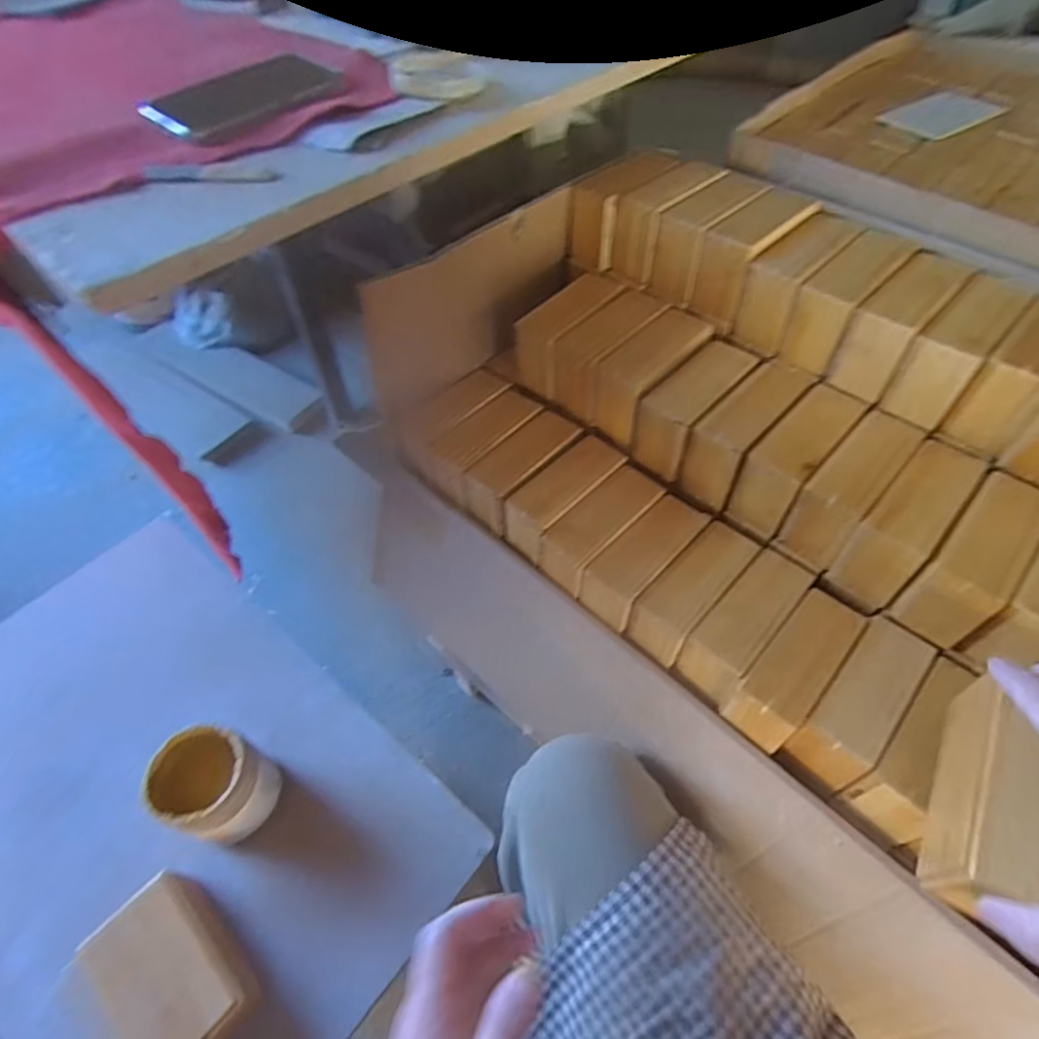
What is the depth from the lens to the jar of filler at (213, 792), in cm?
50.9
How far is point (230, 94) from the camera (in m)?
0.516
